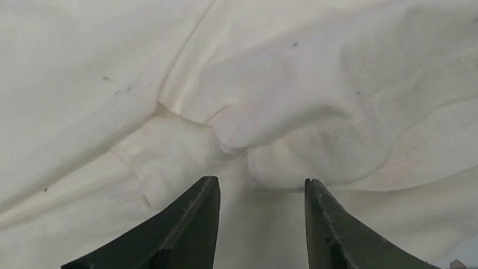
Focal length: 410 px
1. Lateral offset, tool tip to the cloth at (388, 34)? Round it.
Right by 5 cm.
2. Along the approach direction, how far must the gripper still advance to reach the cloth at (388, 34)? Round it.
About 5 cm.
